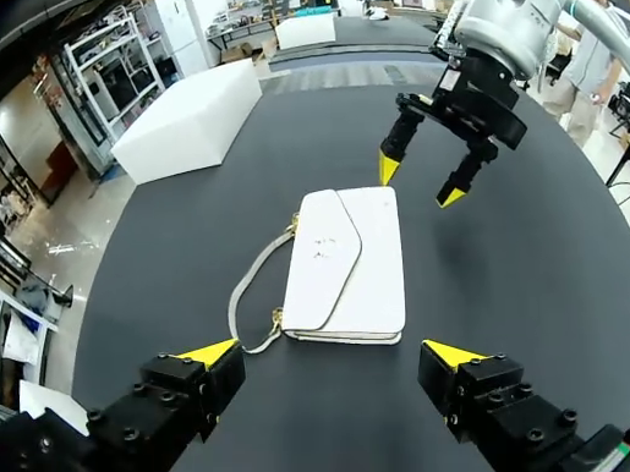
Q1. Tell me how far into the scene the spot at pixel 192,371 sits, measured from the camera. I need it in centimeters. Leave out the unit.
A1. 6.8

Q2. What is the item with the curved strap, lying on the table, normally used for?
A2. Carrying small personal belongings

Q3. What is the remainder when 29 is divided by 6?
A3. 5

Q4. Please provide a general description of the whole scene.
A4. A white handbag with a strap lies on a dark tabletop, with the black and yellow fingers of a gripper in the foreground. Another robotic arm with a similar gripper reaches in from the upper right, and a white block rests towards the upper left. The background shows a cluttered indoor workspace with shelving and equipment.

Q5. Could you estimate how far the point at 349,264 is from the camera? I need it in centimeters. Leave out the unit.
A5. 29.1

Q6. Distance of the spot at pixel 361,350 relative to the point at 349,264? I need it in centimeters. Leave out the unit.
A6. 10.7

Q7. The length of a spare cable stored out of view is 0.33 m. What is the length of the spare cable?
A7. 0.33 m

